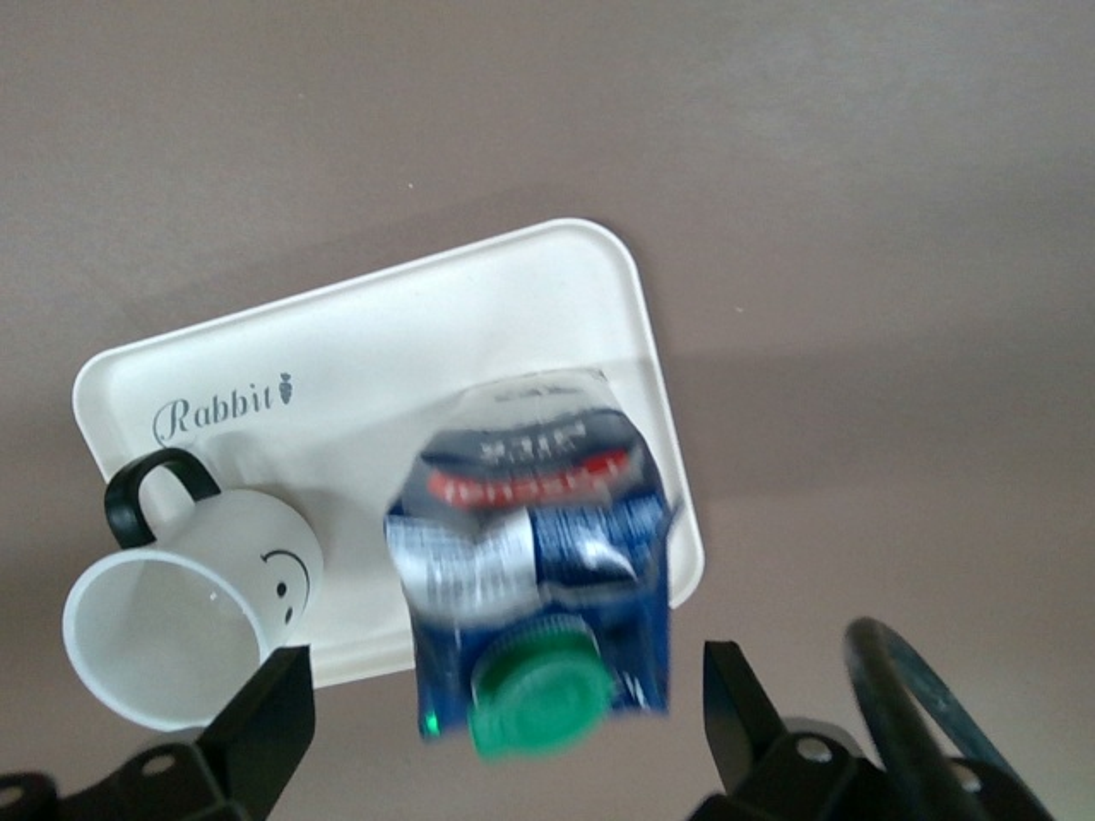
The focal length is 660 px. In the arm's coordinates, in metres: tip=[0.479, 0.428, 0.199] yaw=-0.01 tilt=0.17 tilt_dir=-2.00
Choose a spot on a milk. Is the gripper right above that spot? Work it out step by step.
Milk: at (531, 531)
Where the gripper would land: (512, 632)
Offset right in the picture ≈ 0.004 m
Offset up in the picture ≈ 0.020 m
Picture right, in the arm's axes = (cos(yaw), sin(yaw)) = (cos(-0.01), sin(-0.01)) = (1.000, -0.010)
Picture up, in the arm's axes = (-sin(yaw), cos(yaw)) = (0.010, 1.000)
Move = offset right × picture right + offset up × picture up = 0.004 × (1.000, -0.010) + 0.020 × (0.010, 1.000) = (0.004, 0.020) m
Goal = tip + move = (0.479, 0.428) + (0.004, 0.020) = (0.483, 0.448) m
Length of the move = √(0.004² + 0.020²) = 0.02040 m
Lined up (within 0.02 m)? 0.02040 ≥ 0.02, so no
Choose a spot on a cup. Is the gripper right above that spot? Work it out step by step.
Cup: at (180, 608)
Where the gripper would land: (512, 632)
Offset right in the picture ≈ -0.202 m
Offset up in the picture ≈ -0.096 m (measured in the arm's xy plane; from this camera angle, the point appears above the landing spot)
Picture right, in the arm's axes = (cos(yaw), sin(yaw)) = (cos(-0.01), sin(-0.01)) = (1.000, -0.010)
Picture up, in the arm's axes = (-sin(yaw), cos(yaw)) = (0.010, 1.000)
Move = offset right × picture right + offset up × picture up = -0.202 × (1.000, -0.010) + (-0.096) × (0.010, 1.000) = (-0.203, -0.094) m
Goal = tip + move = (0.479, 0.428) + (-0.203, -0.094) = (0.276, 0.334) m
Length of the move = √((-0.203)² + (-0.094)²) = 0.224 m
Lined up (within 0.02 m)? 0.224 ≥ 0.02, so no
